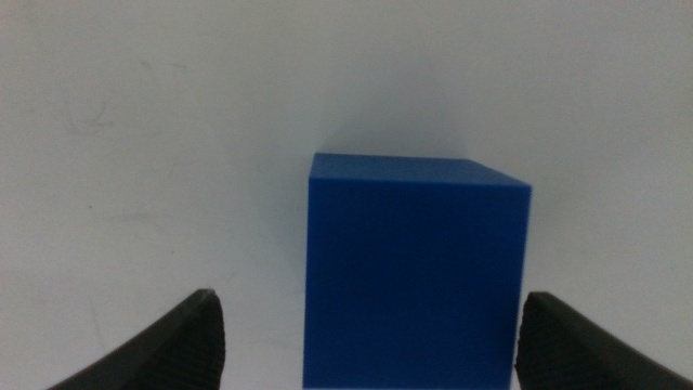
Prompt: Along the viewing direction, how far away is the blue cube at (417,270)?
Response: 4.5 inches or so.

Prompt: Along the viewing direction, how far away is pixel (223,209)?
Response: 6.4 inches or so.

Prompt: Along the viewing direction, how far away is pixel (369,255)?
Response: 4.5 inches or so.

Prompt: Along the viewing direction, how far away is pixel (688,267)?
Response: 6.8 inches or so.

Prompt: Along the viewing direction, how far away is pixel (667,301)?
Response: 6.8 inches or so.

